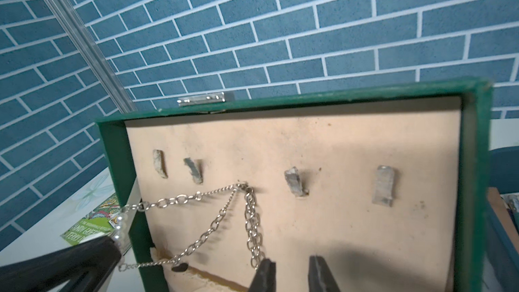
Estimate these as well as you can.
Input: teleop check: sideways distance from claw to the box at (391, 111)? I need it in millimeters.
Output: 44 millimeters right
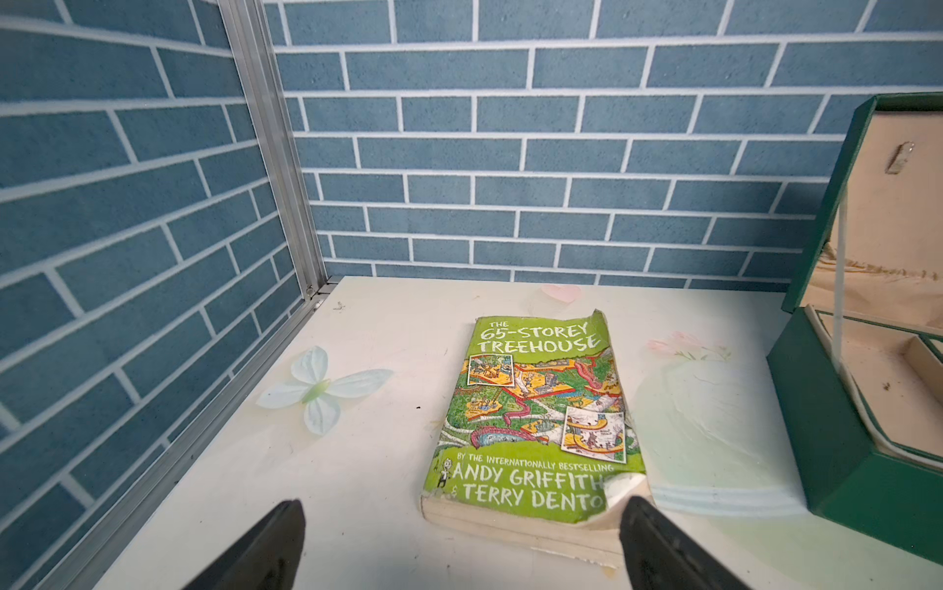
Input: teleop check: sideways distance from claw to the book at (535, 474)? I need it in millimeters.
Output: 45 millimeters right
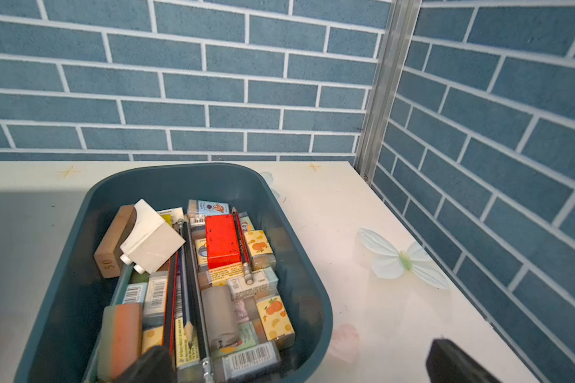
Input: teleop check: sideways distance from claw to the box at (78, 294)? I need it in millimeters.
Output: 152 millimeters left
